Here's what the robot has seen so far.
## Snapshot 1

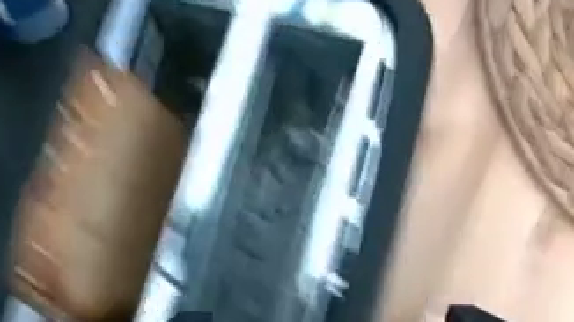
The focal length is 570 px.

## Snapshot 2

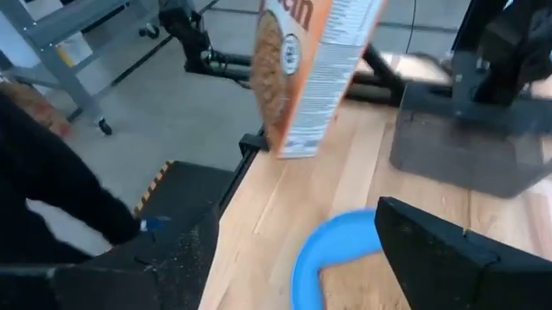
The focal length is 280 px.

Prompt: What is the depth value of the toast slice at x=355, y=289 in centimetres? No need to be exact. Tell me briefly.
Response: Roughly 31 centimeters.

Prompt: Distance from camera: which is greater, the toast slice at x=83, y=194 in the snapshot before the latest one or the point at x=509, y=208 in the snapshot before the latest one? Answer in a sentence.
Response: I think the point at x=509, y=208 in the snapshot before the latest one.

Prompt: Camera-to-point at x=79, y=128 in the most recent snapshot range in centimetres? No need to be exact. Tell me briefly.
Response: 185 centimeters, roughly.

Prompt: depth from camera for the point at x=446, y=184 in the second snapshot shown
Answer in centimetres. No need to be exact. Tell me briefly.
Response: Estimated at 42 centimeters.

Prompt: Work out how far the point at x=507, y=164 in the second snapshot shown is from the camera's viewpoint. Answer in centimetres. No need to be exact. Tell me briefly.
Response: Estimated at 35 centimeters.

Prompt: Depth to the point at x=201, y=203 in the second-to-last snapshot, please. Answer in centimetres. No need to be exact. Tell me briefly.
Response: Approximately 18 centimeters.

